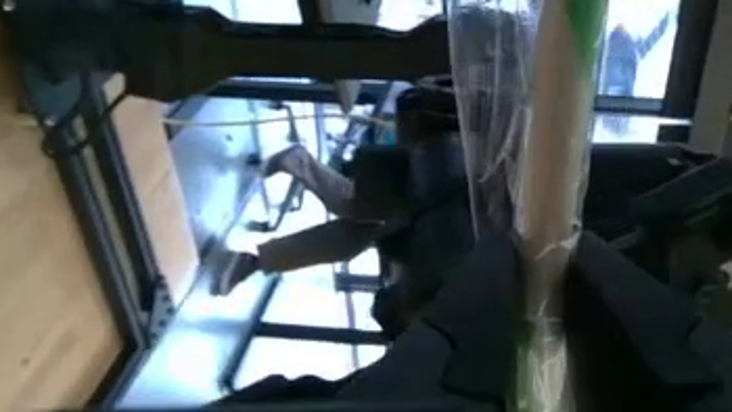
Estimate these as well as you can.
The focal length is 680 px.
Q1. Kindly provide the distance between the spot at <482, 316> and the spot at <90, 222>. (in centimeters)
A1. about 71.9 centimeters

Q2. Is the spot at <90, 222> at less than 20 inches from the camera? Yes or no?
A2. no

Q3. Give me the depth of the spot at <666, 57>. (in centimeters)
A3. about 342.9 centimeters

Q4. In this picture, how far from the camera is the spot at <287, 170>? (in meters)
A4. about 3.435 meters

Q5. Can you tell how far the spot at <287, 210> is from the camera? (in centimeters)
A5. about 364.2 centimeters

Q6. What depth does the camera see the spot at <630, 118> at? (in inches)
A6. about 144.8 inches

